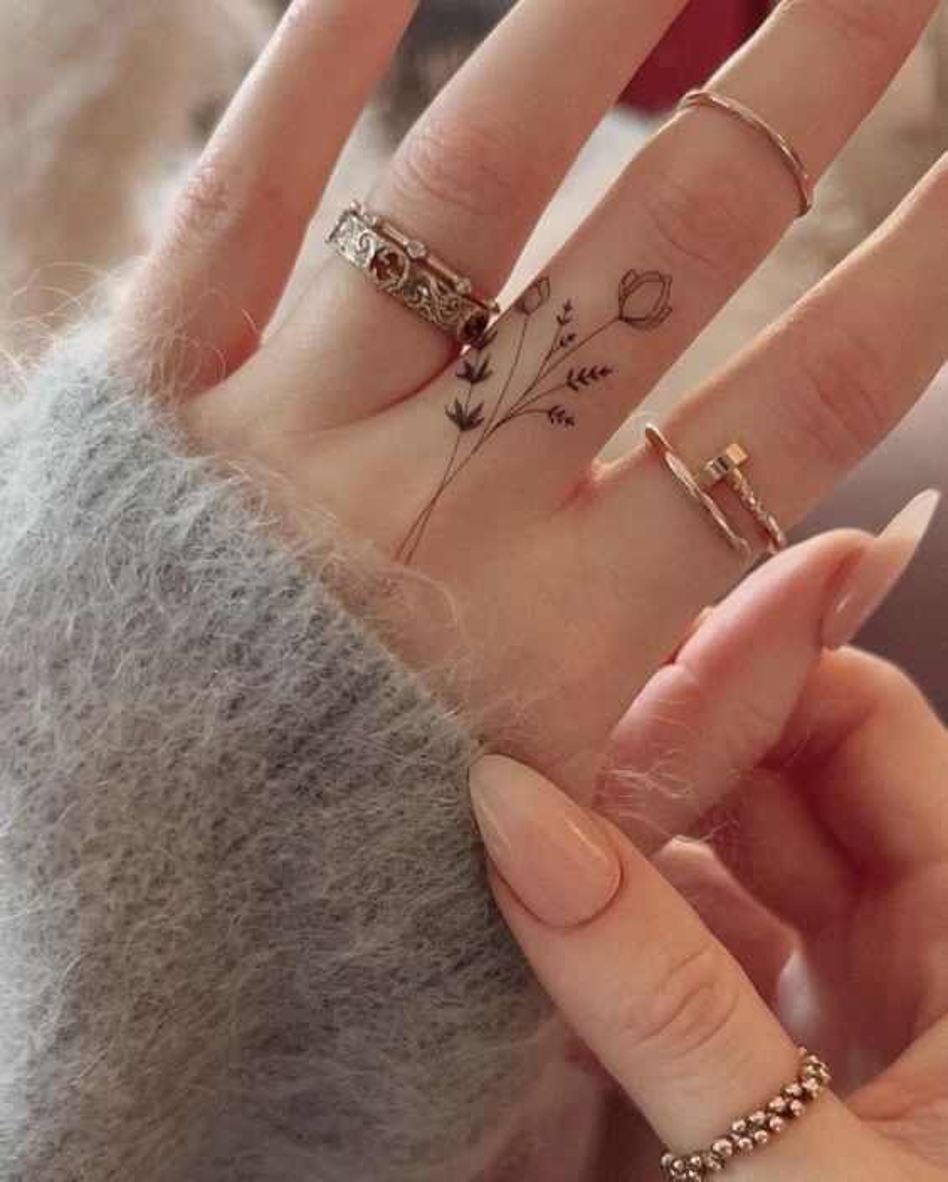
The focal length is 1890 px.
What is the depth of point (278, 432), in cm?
20.1
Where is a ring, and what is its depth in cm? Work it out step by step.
Pixel: (412, 273)
Endpoints: (338, 221), (486, 330)
Span in pixels = √((486 - 338)² + (330 - 221)²) = 184 px
Real span ≈ 2.0 cm
Depth = focal length · real span / span in pixels = 1890 · 2.0 / 184 = 20.5 cm
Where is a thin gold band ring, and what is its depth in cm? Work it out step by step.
Pixel: (762, 128)
Endpoints: (689, 91), (812, 185)
Span in pixels = √((812 - 689)² + (185 - 91)²) = 155 px
Real span ≈ 1.7 cm
Depth = focal length · real span / span in pixels = 1890 · 1.7 / 155 = 20.7 cm
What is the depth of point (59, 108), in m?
0.292
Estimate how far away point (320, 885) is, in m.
0.193
